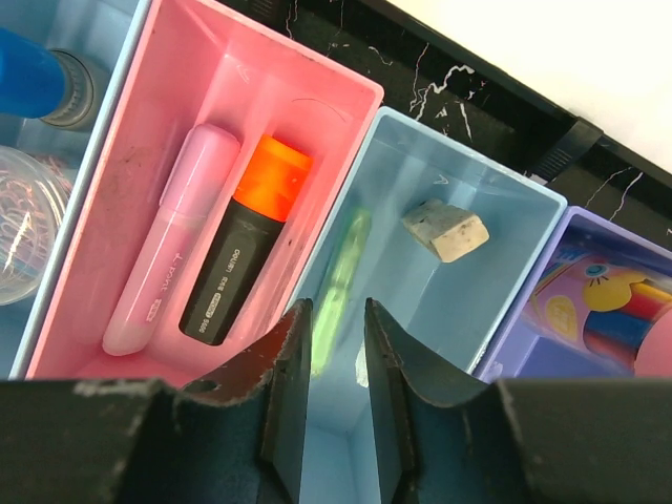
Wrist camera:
**I'm about to grab the orange-capped marker seen at (276, 172). How wide is it? Give it in inches. Digits only.**
1.0

**Estimate the actual length of the orange-capped marker seen at (276, 172). Give it in inches. Digits only.**
4.1

**Could you estimate how far the pink bin seen at (208, 65) is from the camera? Give it in inches. Digits only.**
6.9

